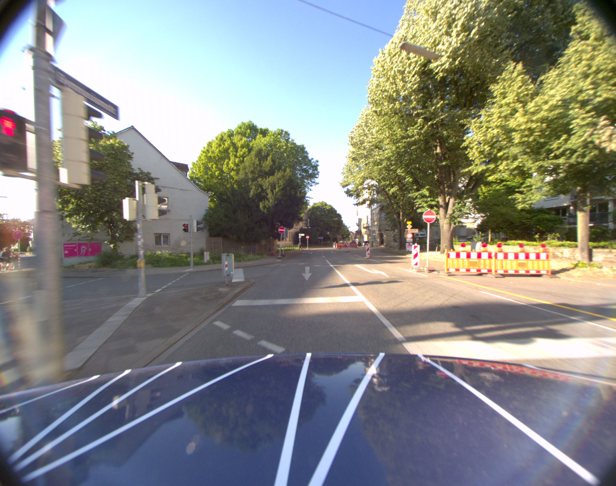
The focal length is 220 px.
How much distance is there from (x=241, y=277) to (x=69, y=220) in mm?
12519

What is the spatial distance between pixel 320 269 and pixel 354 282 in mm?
4608

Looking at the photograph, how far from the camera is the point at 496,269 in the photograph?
1130 cm

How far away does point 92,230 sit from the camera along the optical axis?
1401cm

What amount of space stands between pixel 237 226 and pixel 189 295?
539 inches

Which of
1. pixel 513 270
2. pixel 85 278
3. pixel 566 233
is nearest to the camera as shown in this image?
pixel 513 270

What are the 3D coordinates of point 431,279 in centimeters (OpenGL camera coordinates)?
(497, -140, -882)

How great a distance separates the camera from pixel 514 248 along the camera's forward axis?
15.4 meters

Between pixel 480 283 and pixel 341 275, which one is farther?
pixel 341 275

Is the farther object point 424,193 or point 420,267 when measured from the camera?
point 424,193

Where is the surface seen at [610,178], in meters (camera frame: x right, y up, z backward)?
(10.69, 2.36, -7.67)

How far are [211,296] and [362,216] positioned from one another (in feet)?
179

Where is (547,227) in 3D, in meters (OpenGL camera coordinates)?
(25.29, 1.93, -22.97)

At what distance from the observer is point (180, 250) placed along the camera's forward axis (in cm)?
2081

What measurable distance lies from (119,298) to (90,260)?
45.8 ft

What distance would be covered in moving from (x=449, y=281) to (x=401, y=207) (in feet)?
64.4

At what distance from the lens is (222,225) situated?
21.6 metres

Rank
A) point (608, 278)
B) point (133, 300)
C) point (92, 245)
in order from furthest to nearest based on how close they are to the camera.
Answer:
point (92, 245)
point (608, 278)
point (133, 300)

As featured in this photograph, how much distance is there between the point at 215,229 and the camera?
21.4 m

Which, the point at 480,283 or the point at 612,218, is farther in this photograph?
the point at 612,218

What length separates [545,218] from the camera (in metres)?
23.2

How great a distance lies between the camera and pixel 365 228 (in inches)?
2235

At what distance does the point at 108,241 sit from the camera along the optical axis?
681 inches
